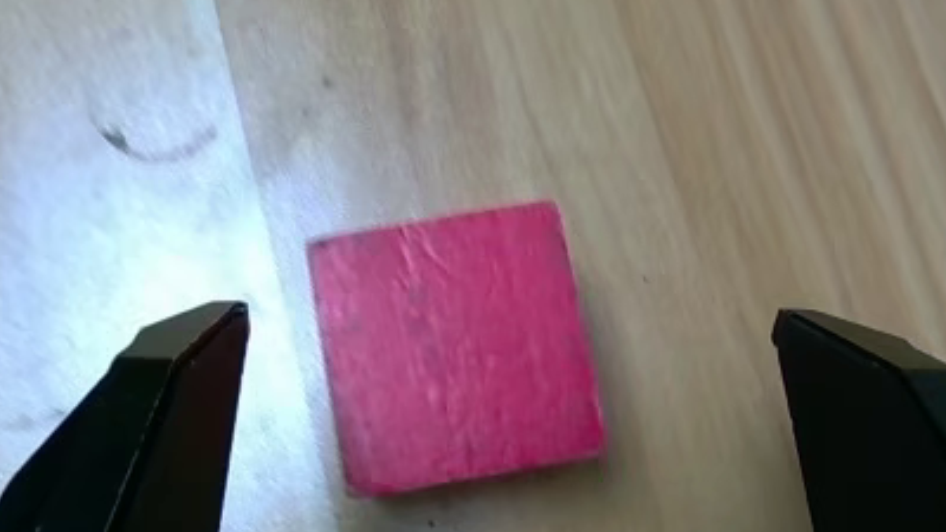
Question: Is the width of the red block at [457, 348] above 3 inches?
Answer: no

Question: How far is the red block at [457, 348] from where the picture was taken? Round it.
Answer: 14 centimeters

